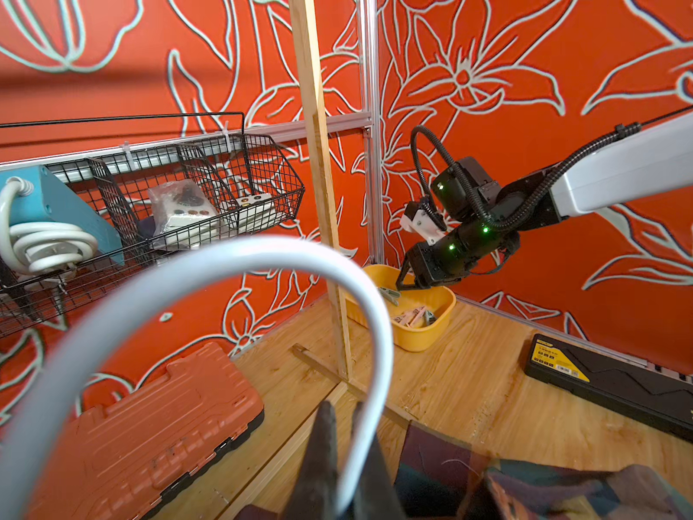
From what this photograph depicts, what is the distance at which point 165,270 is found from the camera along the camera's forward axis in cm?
4.3

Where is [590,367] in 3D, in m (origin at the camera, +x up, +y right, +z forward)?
(-0.168, 0.406, 0.486)

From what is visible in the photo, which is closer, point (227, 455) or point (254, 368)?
point (227, 455)

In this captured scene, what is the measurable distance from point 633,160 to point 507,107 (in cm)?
37.4

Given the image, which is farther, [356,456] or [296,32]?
[296,32]

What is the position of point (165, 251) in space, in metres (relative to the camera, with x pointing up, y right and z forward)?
(0.010, -0.220, 0.356)

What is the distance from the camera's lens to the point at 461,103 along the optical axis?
62.2cm

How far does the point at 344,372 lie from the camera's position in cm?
50.4

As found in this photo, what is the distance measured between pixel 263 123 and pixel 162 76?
176 mm

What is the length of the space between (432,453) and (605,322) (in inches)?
20.71

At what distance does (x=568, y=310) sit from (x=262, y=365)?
2.154 feet

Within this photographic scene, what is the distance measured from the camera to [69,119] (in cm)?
33.9

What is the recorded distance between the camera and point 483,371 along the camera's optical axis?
1.728 ft

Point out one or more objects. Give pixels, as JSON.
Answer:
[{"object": "white hanger", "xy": [216, 265]}]

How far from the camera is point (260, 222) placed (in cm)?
45.3

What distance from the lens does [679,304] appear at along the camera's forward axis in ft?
1.66

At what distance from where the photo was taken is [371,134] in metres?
0.77

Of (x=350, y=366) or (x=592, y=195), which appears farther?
(x=350, y=366)
